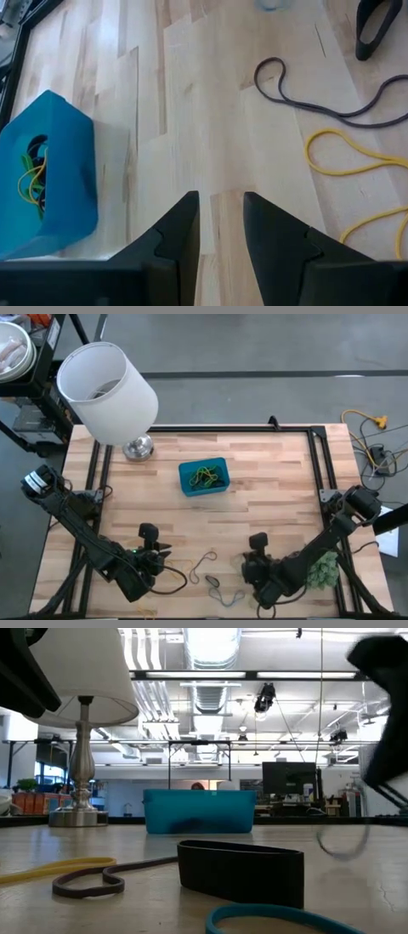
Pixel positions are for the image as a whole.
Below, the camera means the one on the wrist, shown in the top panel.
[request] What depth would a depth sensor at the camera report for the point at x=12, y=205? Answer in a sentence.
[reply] It's 34.3 cm away.
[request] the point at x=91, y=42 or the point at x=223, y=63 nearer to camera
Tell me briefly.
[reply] Should be the point at x=223, y=63.
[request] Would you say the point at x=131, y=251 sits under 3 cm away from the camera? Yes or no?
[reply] No
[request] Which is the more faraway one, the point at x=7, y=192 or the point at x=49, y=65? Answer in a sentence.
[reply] The farther one is the point at x=49, y=65.
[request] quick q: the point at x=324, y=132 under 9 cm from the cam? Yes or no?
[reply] No
